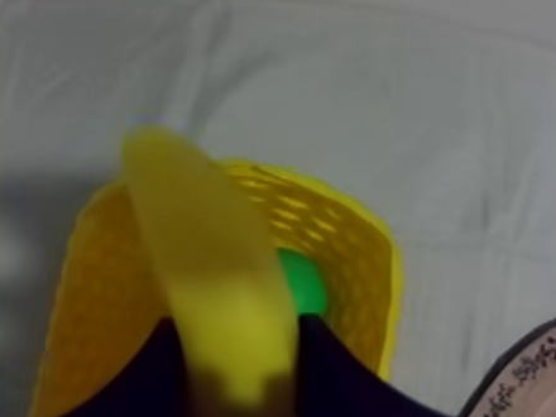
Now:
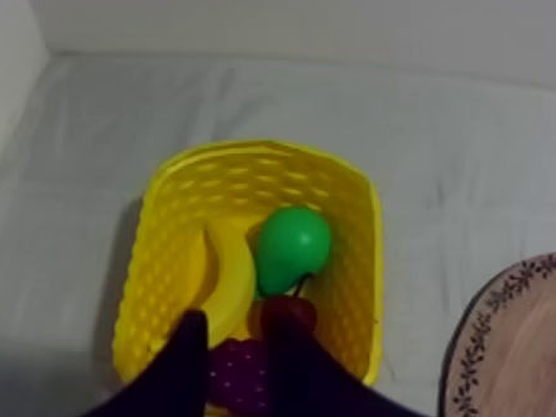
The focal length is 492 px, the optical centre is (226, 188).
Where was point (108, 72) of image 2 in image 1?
[73, 10]
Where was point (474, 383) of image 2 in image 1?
out of view
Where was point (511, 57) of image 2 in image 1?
out of view
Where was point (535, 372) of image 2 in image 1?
out of view
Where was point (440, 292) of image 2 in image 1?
[460, 350]
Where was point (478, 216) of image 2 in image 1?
[525, 249]
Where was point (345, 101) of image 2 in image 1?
[375, 67]
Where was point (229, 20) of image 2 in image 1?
out of view
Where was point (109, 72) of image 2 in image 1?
[74, 10]
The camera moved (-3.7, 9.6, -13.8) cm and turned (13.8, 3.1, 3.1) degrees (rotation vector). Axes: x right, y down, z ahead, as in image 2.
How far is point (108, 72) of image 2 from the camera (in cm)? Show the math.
Match in image 1: (73, 10)
Lens distortion: too large to triangulate
Depth ≈ 64.2 cm
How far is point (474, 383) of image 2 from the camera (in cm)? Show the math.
Match in image 1: out of view, so can't triangulate
Depth ≈ 39.4 cm
